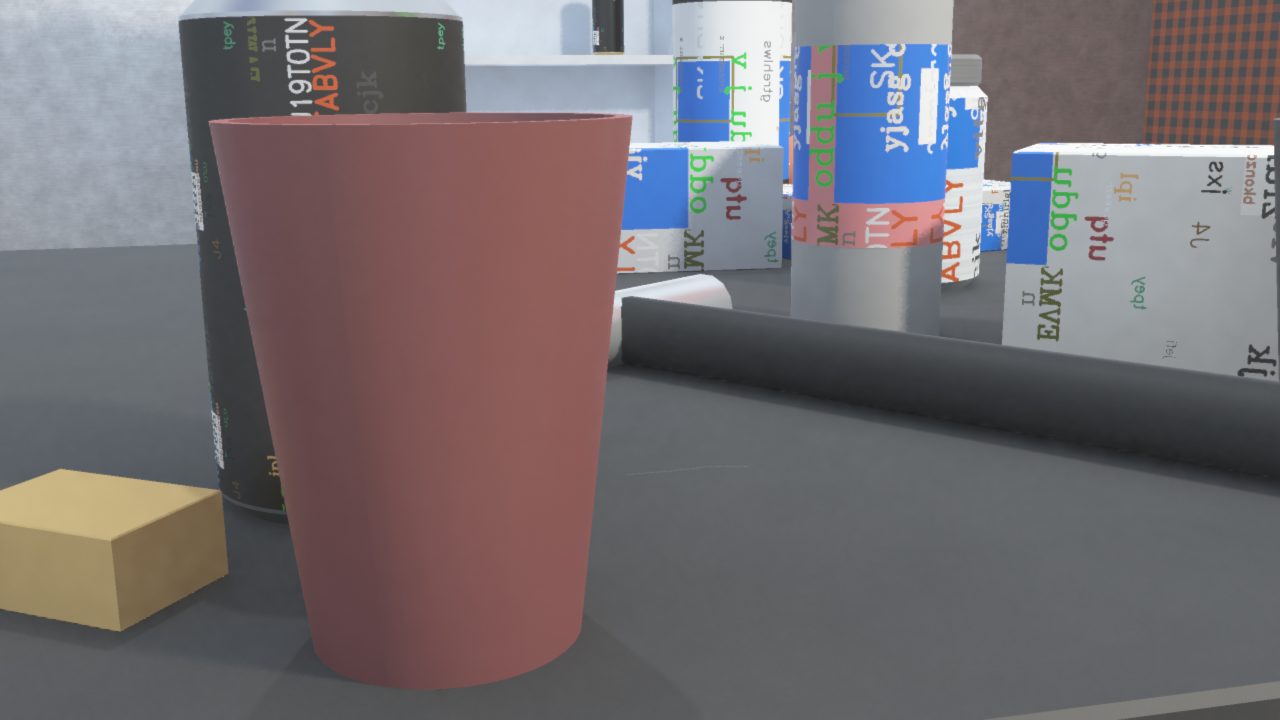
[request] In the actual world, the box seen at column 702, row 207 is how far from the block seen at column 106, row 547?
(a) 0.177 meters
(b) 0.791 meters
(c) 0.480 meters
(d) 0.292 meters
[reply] c
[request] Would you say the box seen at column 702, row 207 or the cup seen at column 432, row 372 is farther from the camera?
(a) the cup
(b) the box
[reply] b
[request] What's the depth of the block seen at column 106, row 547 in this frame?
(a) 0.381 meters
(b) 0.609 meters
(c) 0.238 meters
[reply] c
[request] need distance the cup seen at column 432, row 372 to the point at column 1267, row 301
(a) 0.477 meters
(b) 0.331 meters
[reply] b
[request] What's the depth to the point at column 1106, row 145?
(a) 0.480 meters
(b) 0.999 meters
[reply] a
